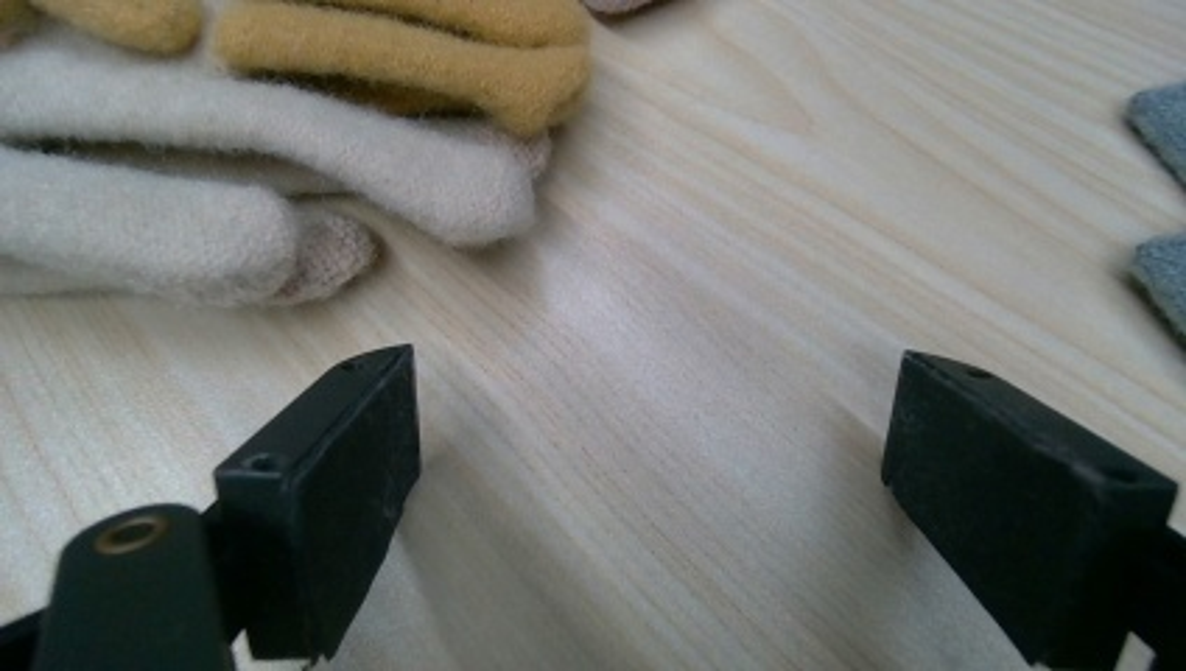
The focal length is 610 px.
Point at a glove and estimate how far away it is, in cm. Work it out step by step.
Position in the image: (418, 57)
Opposite edges: (233, 68), (588, 68)
Apparent size = 588 − 233 = 355 px
Real size ≈ 6.5 cm
Distance = focal length × real size ÷ apparent size = 610 × 6.5 ÷ 355 = 11.2 cm
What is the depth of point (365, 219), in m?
0.126
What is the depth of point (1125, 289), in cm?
11.8
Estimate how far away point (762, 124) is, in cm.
13.9
